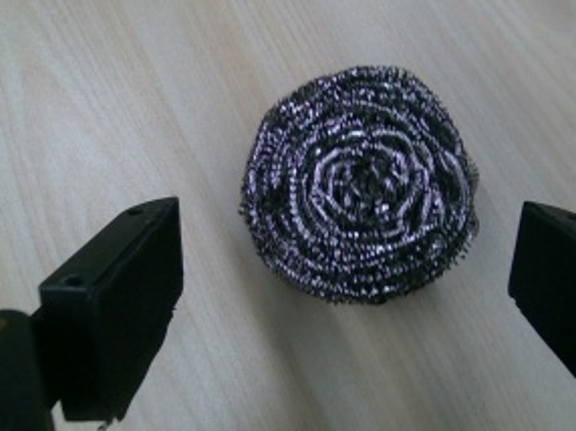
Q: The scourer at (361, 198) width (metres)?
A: Approx. 0.053 m
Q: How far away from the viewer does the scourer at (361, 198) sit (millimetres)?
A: Approx. 98 mm
